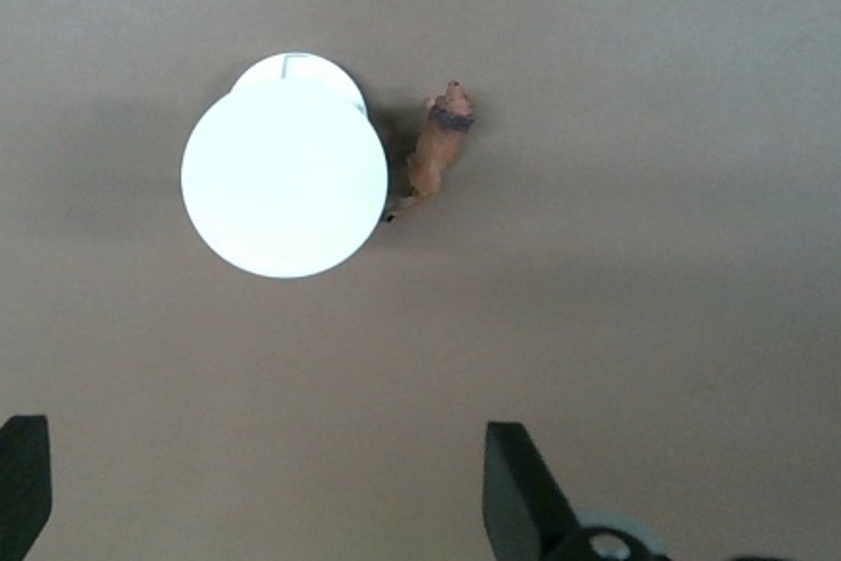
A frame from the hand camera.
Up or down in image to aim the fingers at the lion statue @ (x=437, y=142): up
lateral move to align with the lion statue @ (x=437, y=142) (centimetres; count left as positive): -10.5
